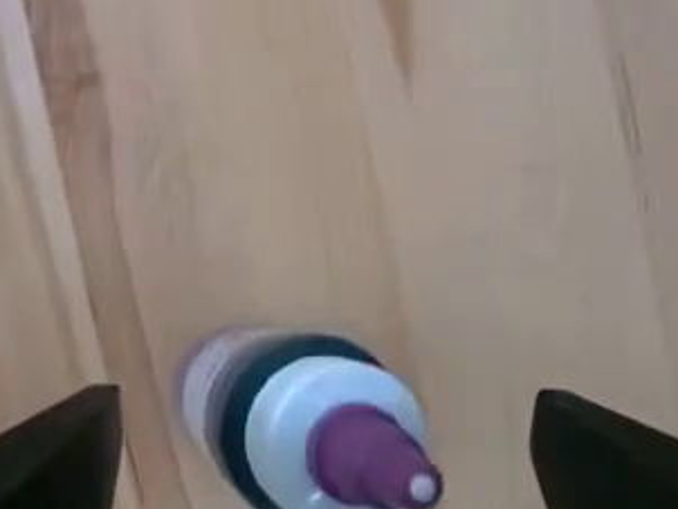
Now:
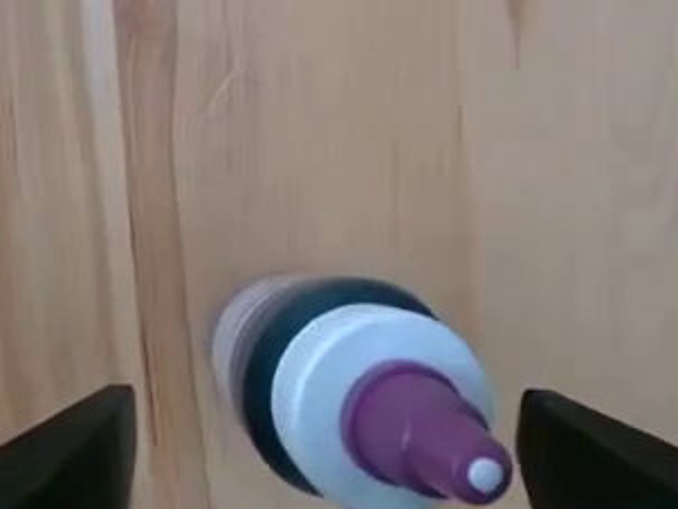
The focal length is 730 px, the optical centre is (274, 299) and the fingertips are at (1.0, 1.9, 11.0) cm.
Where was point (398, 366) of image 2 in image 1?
[348, 407]
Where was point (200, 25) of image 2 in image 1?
[129, 117]
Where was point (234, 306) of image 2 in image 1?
[198, 366]
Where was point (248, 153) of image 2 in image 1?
[187, 224]
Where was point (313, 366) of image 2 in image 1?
[278, 414]
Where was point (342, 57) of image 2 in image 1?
[258, 128]
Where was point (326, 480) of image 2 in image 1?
out of view
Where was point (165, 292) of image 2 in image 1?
[131, 362]
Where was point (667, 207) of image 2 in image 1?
[564, 222]
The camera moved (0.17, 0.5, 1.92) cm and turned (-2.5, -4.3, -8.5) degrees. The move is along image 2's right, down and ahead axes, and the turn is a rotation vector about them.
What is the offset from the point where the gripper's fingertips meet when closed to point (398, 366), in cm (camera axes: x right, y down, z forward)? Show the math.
Match in image 1: (348, 407)
Lens distortion: small
Without the rotation = (348, 407) rotated by (2.5, 4.3, 8.5) degrees = (389, 389)
Parallax in y = 389 − 366 = 23 px
Pixels from centre = 389 − 299 = 90 px
Depth = (focal length × move down − pixels from centre × move ahead) / parallax = (730 × 0.5 − 90 × 1.92) / 23 = (365 − 172.8) / 23 = 192.2 / 23 = 8.4 cm
Right of the camera = (x − centre x) × depth / focal length = (398 − 274) × 8.4 / 730 = 1.4 cm
Down from the camera = (y − centre y) × depth / focal length = (366 − 299) × 8.4 / 730 = 0.8 cm
From the fingertips = (right, down, depth) − fingertips = (1.4, 0.8, 8.4) − (1.0, 1.9, 11.0) = (0.4, -1.1, -2.6) cm
Between the fingers? no
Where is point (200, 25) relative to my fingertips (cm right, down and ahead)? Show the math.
Match in image 1: (129, 117)
Lens distortion: small
Without the rotation = (129, 117) rotated by (2.5, 4.3, 8.5) degrees = (214, 69)
Parallax in y = 69 − 25 = 44 px
Pixels from centre = 69 − 299 = -230 px
Depth = (focal length × move down − pixels from centre × move ahead) / parallax = (730 × 0.5 − (-230) × 1.92) / 44 = (365 − (-441.6)) / 44 = 806.6 / 44 = 18.3 cm
Right of the camera = (x − centre x) × depth / focal length = (200 − 274) × 18.3 / 730 = -1.9 cm
Down from the camera = (y − centre y) × depth / focal length = (25 − 299) × 18.3 / 730 = -6.9 cm
From the fingertips = (right, down, depth) − fingertips = (-1.9, -6.9, 18.3) − (1.0, 1.9, 11.0) = (-2.9, -8.8, 7.3) cm
Between the fingers? no
